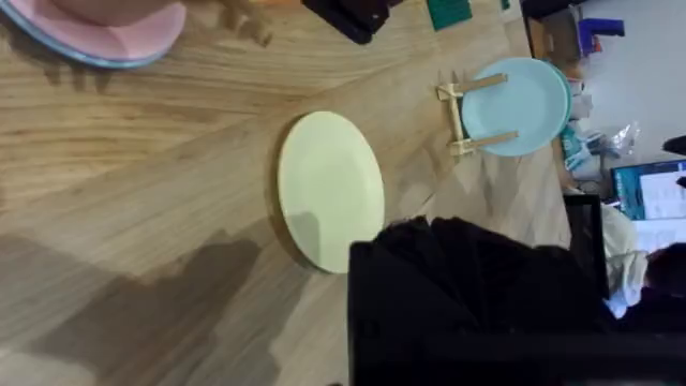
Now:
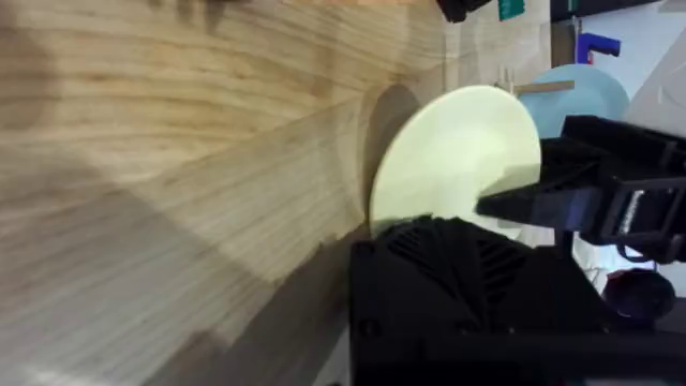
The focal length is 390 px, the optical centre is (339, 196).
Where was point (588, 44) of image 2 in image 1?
[591, 29]
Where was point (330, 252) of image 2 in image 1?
[234, 237]
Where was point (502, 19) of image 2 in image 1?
[438, 29]
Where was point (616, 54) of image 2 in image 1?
[622, 33]
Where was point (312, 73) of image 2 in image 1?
[199, 107]
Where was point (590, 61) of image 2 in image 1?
[595, 45]
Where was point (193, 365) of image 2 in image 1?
[108, 310]
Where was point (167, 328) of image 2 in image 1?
[84, 284]
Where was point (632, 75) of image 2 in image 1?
[643, 52]
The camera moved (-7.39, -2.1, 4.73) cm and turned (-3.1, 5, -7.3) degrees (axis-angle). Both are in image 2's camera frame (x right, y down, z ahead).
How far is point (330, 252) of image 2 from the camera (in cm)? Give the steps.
In image 1: (234, 237)
Lens distortion: small
Corrected for the turn = (234, 237) rotated by (3.1, -5, 7.3) degrees = (194, 200)
Shift in x = 194 - 330 = -136 px
Pixels from centre = 194 - 339 = -145 px
Depth = (focal length * move right - pixels from centre * move ahead) / shift = (390 * (-7.39) - (-145) * 4.73) / (-136) = (-2882.1 - (-685.85)) / (-136) = -2196.25 / (-136) = 16.1 cm
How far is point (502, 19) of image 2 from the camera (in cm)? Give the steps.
In image 1: (438, 29)
Lens distortion: small
Corrected for the turn = (438, 29) rotated by (3.1, -5, 7.3) degrees = (426, 19)
Shift in x = 426 - 502 = -76 px
Pixels from centre = 426 - 339 = 87 px
Depth = (focal length * move right - pixels from centre * move ahead) / shift = (390 * (-7.39) - 87 * 4.73) / (-76) = (-2882.1 - 411.51) / (-76) = -3293.61 / (-76) = 43.3 cm
